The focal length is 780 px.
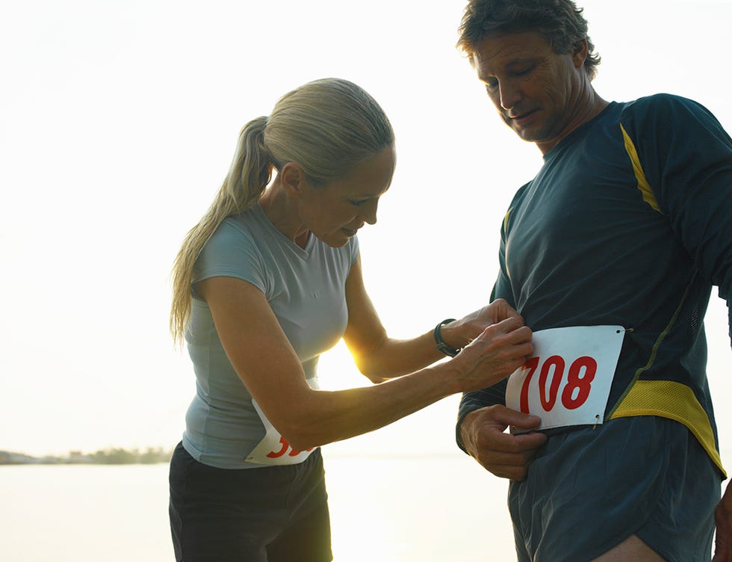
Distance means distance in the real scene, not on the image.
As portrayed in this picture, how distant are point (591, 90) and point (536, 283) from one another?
38 centimetres

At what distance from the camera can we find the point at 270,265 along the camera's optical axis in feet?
4.75

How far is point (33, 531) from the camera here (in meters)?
3.69

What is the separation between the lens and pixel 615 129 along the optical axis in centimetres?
124

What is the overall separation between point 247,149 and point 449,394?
0.59 metres

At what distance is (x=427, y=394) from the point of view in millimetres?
1287

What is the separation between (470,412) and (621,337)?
1.12 ft

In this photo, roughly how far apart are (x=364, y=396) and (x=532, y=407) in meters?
0.28

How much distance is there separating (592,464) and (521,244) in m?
0.39

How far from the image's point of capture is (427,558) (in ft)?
10.1

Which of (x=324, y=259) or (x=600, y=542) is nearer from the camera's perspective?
(x=600, y=542)

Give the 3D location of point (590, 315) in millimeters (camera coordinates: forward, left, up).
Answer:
(1190, -342, -53)

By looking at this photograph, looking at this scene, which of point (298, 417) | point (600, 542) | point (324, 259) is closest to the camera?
point (600, 542)

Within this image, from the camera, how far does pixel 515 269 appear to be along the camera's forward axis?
53.7 inches

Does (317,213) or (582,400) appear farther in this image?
(317,213)

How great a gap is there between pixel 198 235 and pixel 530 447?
681mm

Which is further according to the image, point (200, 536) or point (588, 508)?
point (200, 536)

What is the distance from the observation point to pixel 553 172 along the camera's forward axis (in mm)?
1336

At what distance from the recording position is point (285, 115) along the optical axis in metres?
1.45

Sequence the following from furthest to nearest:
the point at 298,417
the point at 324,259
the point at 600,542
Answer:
the point at 324,259, the point at 298,417, the point at 600,542

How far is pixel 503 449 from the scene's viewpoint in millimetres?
1250

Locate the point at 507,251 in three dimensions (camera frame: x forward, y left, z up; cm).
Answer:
(140, -25, 5)

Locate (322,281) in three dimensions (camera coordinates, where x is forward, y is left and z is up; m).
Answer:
(1.57, 0.09, 0.00)
